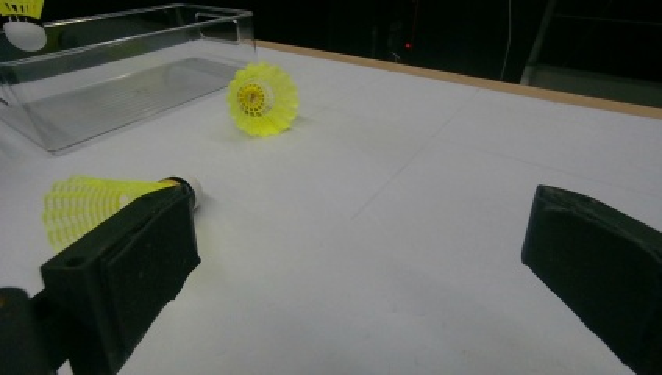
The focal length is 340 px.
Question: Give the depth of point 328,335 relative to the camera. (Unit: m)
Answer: 0.155 meters.

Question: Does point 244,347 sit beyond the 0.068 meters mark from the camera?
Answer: Yes.

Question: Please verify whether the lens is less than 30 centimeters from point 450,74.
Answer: No.

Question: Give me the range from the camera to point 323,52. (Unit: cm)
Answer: 54.6 centimeters.

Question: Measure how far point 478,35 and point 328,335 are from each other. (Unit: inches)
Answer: 66.9 inches.

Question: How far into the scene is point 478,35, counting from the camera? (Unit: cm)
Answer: 152.2 centimeters.

